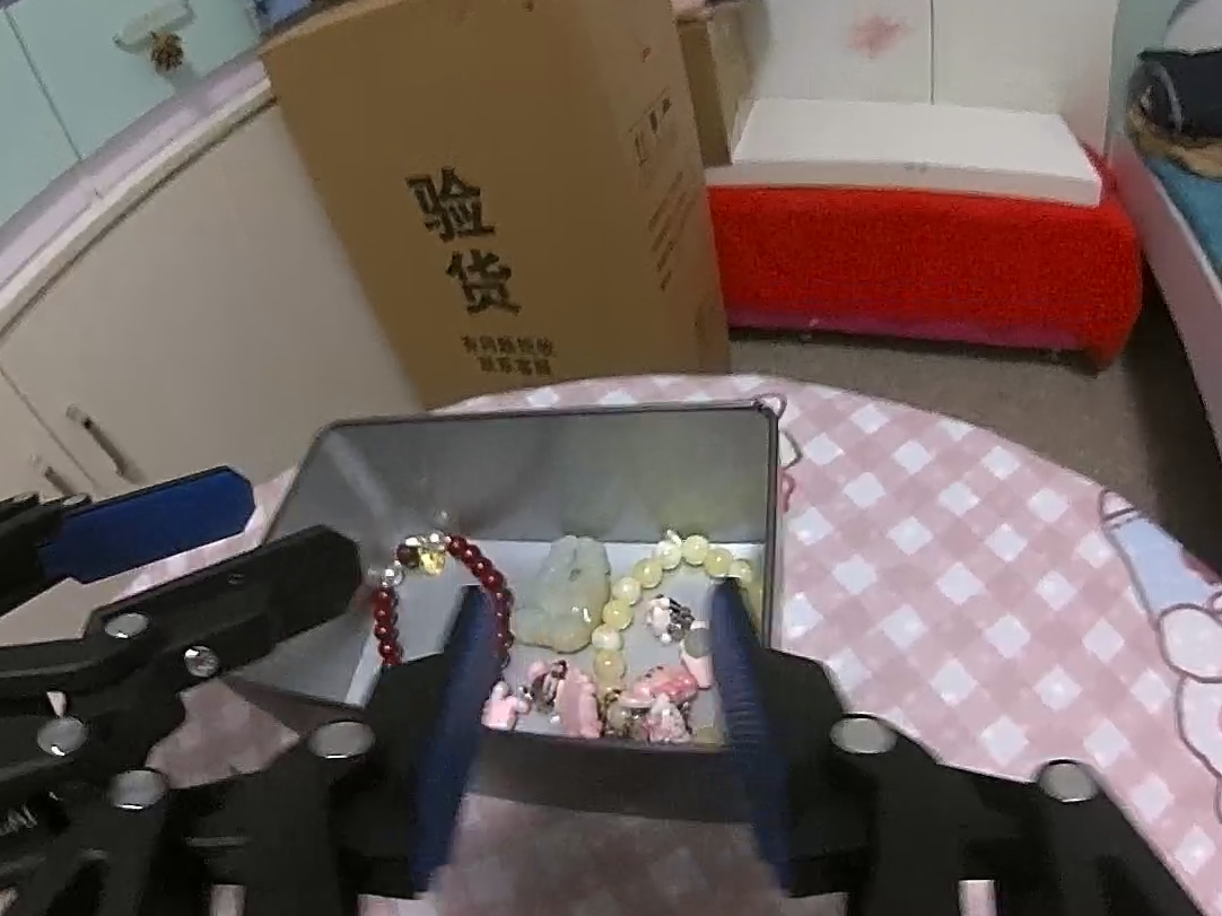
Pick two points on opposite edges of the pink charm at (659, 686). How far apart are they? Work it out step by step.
Real size ≈ 2.1 cm
Edges: (623, 692), (696, 680)
Size in pixels = √((696 − 623)² + (692 − 680)²) = 74 px
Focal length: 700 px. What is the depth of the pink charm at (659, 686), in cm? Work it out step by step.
Distance = focal length × real size / size in pixels = 700 × 2.1 / 74 = 19.9 cm
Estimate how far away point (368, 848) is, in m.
0.06
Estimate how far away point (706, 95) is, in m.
1.02
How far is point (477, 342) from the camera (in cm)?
101.9
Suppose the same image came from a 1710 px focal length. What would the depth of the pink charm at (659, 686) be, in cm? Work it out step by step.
Distance = focal length × real size / size in pixels = 1710 × 2.1 / 74 = 48.5 cm
